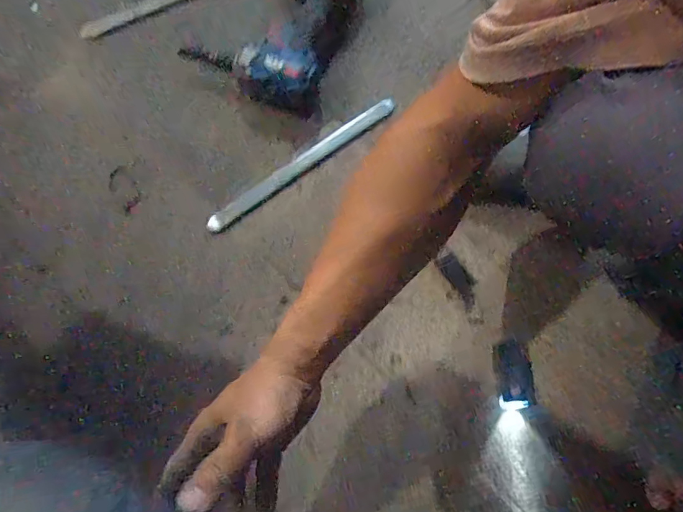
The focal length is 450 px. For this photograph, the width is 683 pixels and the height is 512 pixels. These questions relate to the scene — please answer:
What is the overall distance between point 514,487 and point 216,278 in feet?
1.38

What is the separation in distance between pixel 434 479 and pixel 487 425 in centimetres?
8.8

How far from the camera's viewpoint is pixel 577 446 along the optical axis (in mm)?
492

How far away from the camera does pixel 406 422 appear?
1.735ft

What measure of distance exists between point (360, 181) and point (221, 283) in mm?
275

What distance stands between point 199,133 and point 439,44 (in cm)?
35.2

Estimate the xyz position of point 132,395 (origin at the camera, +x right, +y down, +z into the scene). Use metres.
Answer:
(-0.231, 0.154, 0.499)

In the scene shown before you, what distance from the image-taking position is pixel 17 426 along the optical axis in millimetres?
455

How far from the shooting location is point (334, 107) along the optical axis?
0.59m

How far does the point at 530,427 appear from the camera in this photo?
20.05 inches

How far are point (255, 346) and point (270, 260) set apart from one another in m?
0.11

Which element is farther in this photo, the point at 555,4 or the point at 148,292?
the point at 148,292

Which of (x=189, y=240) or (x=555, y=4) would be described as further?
(x=189, y=240)

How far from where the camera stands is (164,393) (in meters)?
0.51

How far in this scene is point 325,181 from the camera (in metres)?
0.58

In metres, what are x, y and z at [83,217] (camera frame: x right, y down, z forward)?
(-0.302, -0.045, 0.531)

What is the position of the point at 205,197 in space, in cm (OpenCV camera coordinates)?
(-16.8, -7.2, 55.4)

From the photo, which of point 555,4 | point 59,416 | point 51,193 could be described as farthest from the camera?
point 51,193

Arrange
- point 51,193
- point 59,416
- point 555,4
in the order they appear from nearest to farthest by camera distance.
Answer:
1. point 555,4
2. point 59,416
3. point 51,193

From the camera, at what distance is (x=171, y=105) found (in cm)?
55.2

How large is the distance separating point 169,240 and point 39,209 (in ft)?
0.48

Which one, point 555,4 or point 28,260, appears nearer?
point 555,4

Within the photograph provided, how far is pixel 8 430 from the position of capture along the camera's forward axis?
450 mm
